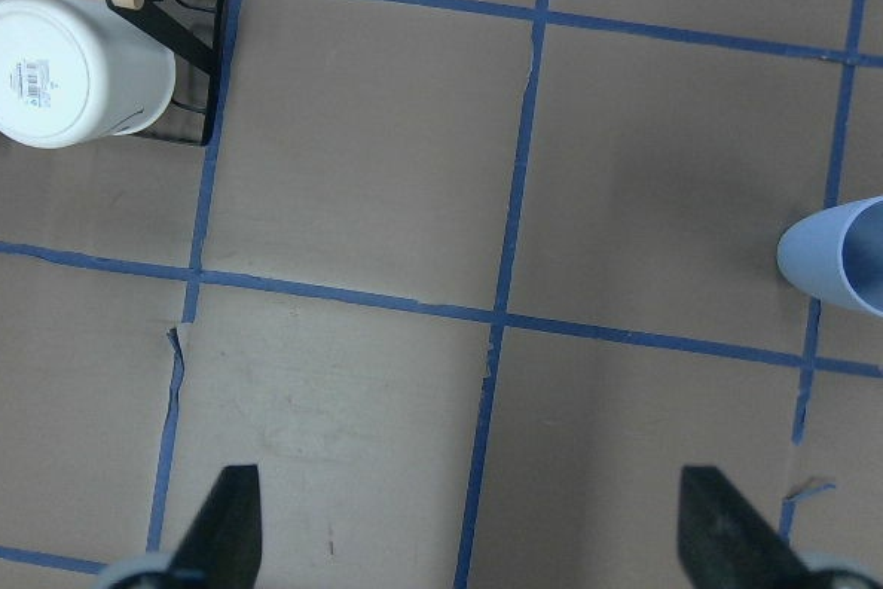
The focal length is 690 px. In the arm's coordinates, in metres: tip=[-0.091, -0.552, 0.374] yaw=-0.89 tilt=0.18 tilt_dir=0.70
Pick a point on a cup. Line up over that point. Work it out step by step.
Cup: pixel (61, 72)
Going straight down, the gripper lands at: (435, 342)
Gap right in the picture: about -0.205 m
Gap up in the picture: about 0.167 m
Picture right, in the arm's axes = (cos(yaw), sin(yaw)) = (cos(-0.89), sin(-0.89)) = (0.629, -0.777)
Picture up, in the arm's axes = (-sin(yaw), cos(yaw)) = (0.777, 0.629)
Move = gap right * picture right + gap up * picture up = -0.205 * (0.629, -0.777) + 0.167 * (0.777, 0.629) = (0.001, 0.264) m
Target = tip + move = (-0.091, -0.552) + (0.001, 0.264) = (-0.090, -0.288) m
Length of the move = sqrt(0.001^2 + 0.264^2) = 0.264 m
Lined up to begin with (within 0.02 m)? 0.264 >= 0.02, so no
